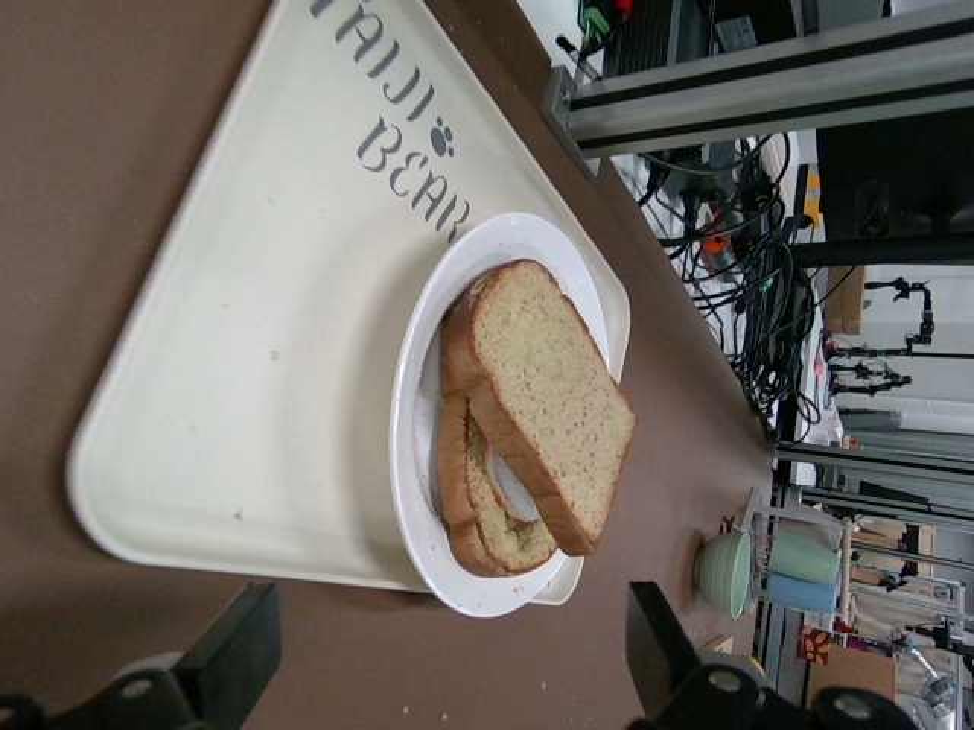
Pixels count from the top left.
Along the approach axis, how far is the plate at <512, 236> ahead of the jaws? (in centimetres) 16.3 centimetres
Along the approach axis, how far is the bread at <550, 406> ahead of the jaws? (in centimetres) 14.0 centimetres
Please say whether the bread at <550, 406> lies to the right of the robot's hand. yep
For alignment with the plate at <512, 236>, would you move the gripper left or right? right
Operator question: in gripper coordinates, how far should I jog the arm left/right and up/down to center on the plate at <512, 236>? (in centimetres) right: 2.1 centimetres / up: 12.1 centimetres
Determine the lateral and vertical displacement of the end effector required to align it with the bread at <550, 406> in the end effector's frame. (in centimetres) right: 4.0 centimetres / up: 3.2 centimetres
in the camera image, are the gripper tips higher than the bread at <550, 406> nope
